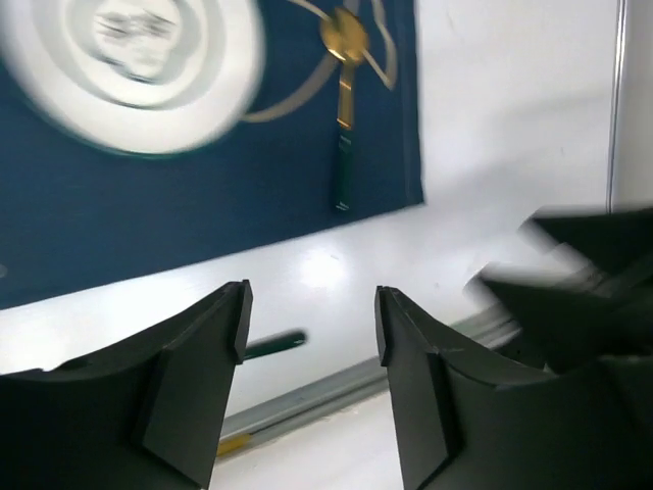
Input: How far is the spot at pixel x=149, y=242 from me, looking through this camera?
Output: It's about 34.3 cm away.
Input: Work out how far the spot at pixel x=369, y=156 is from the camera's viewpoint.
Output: Approximately 39.4 cm.
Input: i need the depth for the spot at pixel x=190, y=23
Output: About 30.9 cm from the camera.
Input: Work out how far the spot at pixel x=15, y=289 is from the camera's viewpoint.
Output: Roughly 31.5 cm.
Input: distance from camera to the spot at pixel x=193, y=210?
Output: Maybe 34.9 cm.
